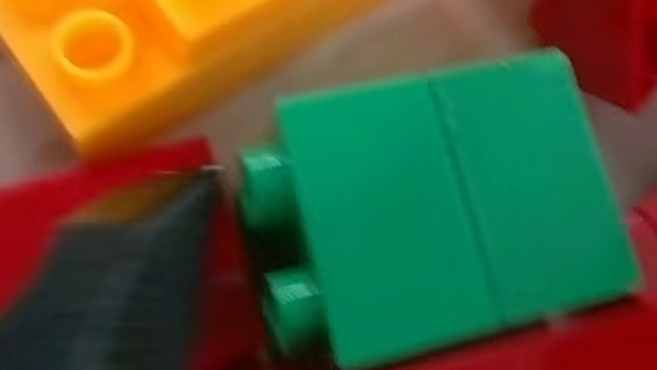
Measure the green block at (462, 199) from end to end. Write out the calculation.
True span ≈ 4.0 cm
Opposite edges: (285, 244), (600, 165)
Apparent span = √((600 - 285)² + (244 - 165)²) = 325 px
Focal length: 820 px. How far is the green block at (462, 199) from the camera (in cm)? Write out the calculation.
Depth = focal length · true span / apparent span = 820 · 4.0 / 325 = 10.1 cm
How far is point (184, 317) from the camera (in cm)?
8.4
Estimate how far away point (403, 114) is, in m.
0.10
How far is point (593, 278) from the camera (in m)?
0.10
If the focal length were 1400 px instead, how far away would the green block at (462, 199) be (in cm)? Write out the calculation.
Depth = focal length · true span / apparent span = 1400 · 4.0 / 325 = 17.2 cm
